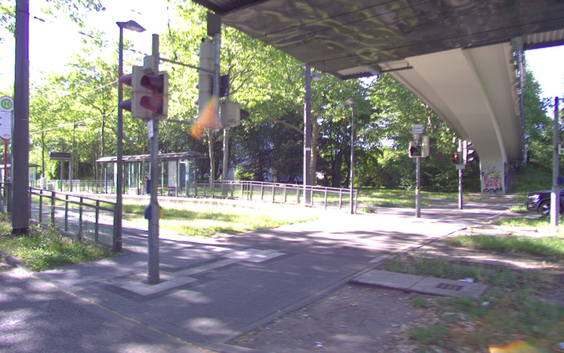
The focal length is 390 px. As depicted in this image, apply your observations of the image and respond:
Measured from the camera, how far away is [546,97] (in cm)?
5450

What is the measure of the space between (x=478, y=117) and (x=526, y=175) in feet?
64.8

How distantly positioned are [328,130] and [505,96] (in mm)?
22890

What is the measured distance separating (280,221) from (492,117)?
53.1 ft

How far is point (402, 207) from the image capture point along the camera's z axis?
72.9 ft

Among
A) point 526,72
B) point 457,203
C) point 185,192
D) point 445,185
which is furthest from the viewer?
point 445,185

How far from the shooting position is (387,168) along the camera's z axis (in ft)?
171

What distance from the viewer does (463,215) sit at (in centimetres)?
1711

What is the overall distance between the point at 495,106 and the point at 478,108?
2.51 m

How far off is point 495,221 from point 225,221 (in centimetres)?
927

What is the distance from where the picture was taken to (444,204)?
25337 mm

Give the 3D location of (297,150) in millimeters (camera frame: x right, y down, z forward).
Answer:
(1707, -2882, 44175)

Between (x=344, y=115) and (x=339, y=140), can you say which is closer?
(x=344, y=115)

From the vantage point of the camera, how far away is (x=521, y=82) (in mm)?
18195

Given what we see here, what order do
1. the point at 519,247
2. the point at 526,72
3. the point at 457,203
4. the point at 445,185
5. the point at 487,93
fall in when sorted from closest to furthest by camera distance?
the point at 519,247
the point at 526,72
the point at 487,93
the point at 457,203
the point at 445,185

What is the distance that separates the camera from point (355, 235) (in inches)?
375

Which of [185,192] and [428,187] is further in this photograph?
[428,187]

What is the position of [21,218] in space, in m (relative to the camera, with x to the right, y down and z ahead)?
(-6.98, 1.11, 9.83)

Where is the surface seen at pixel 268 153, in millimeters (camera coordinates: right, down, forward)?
(-1795, -2836, 48551)

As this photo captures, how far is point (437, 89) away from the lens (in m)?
18.3

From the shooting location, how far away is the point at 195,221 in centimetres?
1188

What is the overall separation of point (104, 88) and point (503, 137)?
29.8m

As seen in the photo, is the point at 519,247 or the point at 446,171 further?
the point at 446,171
